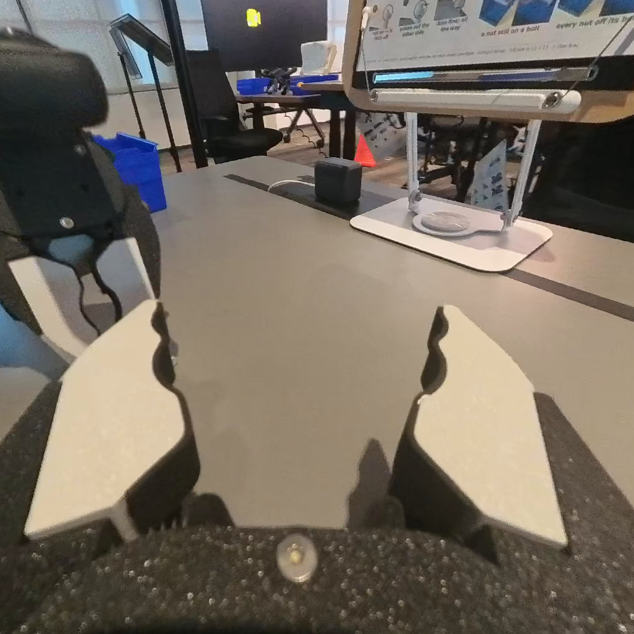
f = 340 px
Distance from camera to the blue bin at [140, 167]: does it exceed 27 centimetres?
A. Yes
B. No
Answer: A
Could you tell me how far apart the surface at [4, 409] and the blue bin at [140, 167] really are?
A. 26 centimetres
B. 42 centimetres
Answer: B
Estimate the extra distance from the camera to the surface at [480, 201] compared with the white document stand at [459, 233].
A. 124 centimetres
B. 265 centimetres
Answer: A
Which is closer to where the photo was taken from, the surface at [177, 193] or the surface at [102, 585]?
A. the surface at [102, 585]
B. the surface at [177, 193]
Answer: A
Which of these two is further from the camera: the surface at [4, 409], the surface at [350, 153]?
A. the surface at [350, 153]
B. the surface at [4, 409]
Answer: A
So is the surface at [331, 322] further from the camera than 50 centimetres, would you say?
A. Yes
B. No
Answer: B
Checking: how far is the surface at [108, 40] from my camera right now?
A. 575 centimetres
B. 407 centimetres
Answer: B
